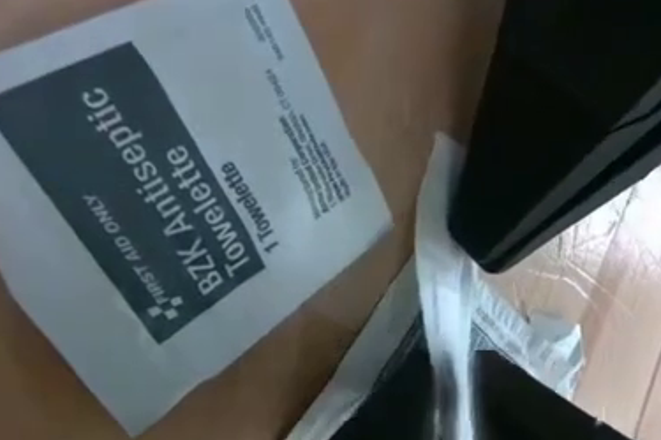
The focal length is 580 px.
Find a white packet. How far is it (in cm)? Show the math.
Pixel: (138, 155)
Edge pixels: (3, 276), (307, 41)
Span in the image = sqrt((307 - 3)^2 + (276 - 41)^2) = 384 px
Real span: about 5.6 cm
Depth = focal length * real span / span in the image = 580 * 5.6 / 384 = 8.5 cm
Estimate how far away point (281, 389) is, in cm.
9.7
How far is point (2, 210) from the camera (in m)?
0.07
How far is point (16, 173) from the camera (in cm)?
7.0
